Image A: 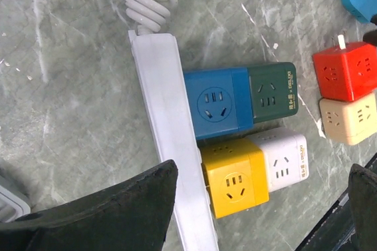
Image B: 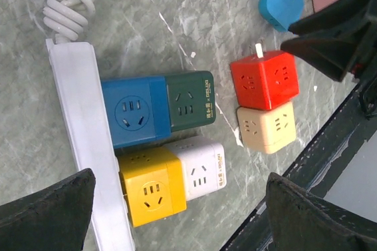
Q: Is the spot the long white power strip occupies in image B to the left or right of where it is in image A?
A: left
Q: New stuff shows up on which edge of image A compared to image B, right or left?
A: left
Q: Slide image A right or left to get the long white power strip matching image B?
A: left
